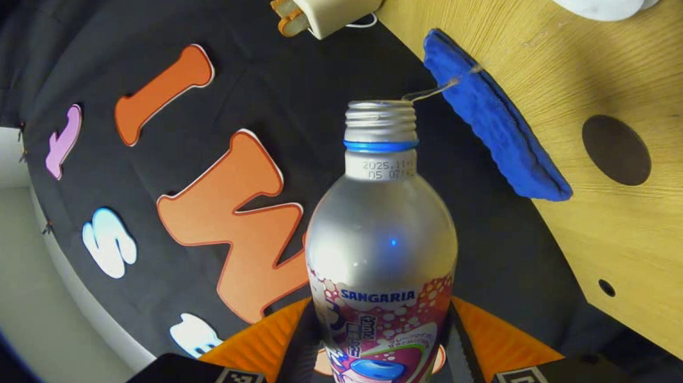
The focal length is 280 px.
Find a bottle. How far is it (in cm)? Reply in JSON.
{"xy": [382, 229], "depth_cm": 9.0}
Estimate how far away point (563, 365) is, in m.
0.06
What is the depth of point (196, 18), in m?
0.33
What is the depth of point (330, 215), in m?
0.10
